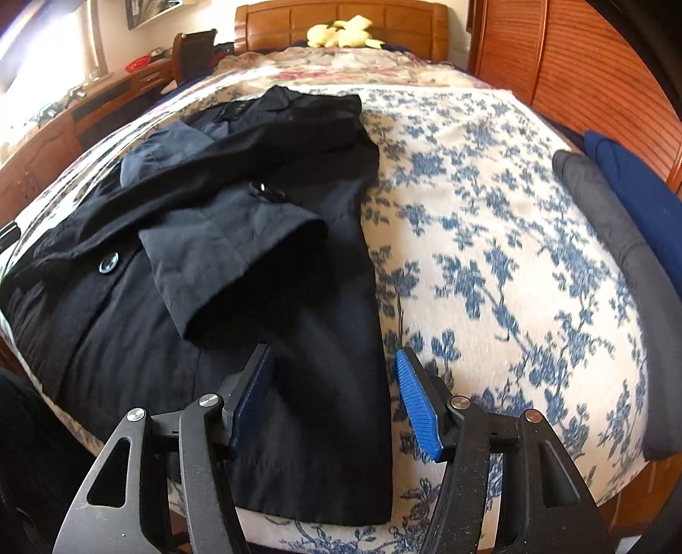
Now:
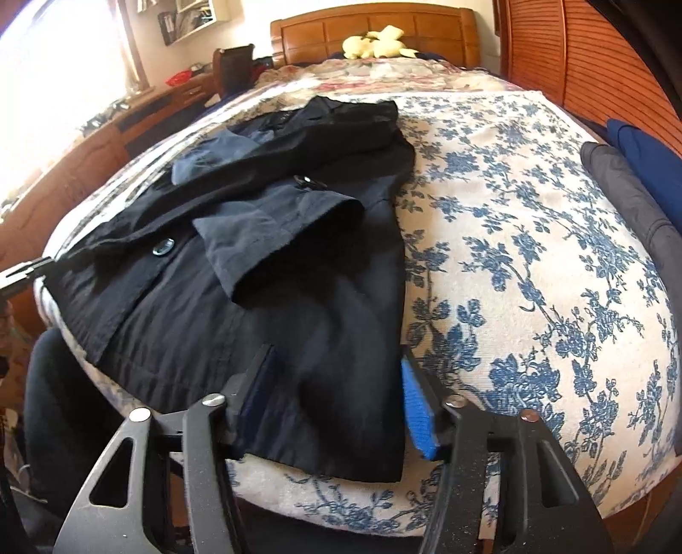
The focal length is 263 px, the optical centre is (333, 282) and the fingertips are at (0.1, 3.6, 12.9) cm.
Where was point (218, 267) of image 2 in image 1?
[167, 298]
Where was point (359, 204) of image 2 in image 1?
[323, 224]
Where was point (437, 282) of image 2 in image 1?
[408, 310]
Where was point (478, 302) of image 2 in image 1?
[453, 333]
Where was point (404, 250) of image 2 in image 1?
[372, 277]
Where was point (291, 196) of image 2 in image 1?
[245, 207]
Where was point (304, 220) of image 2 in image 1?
[261, 245]
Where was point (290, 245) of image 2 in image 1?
[244, 276]
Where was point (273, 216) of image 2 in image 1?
[225, 232]
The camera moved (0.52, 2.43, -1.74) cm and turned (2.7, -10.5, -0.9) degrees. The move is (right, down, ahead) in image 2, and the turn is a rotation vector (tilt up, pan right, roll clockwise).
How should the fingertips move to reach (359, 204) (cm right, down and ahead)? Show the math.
Same point in image 1: (323, 224)
Lens distortion: small
With the camera's turn undone = (323, 224) rotated by (-2.7, 10.5, 0.9) degrees = (372, 237)
Shift in y = 237 - 204 = 33 px
Pixels from centre = 237 - 282 = -45 px
Depth = (focal length × move down - pixels from centre × move ahead) / shift = (263 × 2.43 - (-45) × (-1.74)) / 33 = (639.09 - 78.3) / 33 = 560.79 / 33 = 17.0 cm
Right of the camera ≈ 1.7 cm
Down from the camera ≈ -5.2 cm
Offset = (right, down, depth) - fingertips = (1.7, -5.2, 17.0) - (0.1, 3.6, 12.9) = (1.6, -8.8, 4.1) cm
Would closing now pinch that exact spot? no
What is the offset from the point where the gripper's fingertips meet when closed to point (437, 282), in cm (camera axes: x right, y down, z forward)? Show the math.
Same point in image 1: (408, 310)
Lens distortion: small
With the camera's turn undone = (408, 310) rotated by (-2.7, 10.5, 0.9) degrees = (464, 327)
Shift in y = 327 - 282 = 45 px
Pixels from centre = 327 - 282 = 45 px
Depth = (focal length × move down - pixels from centre × move ahead) / shift = (263 × 2.43 - 45 × (-1.74)) / 45 = (639.09 - (-78.3)) / 45 = 717.39 / 45 = 15.9 cm
Right of the camera ≈ 6.6 cm
Down from the camera ≈ 0.0 cm
Offset = (right, down, depth) - fingertips = (6.6, 0.0, 15.9) - (0.1, 3.6, 12.9) = (6.5, -3.6, 3.0) cm
Would closing now pinch that exact spot? no
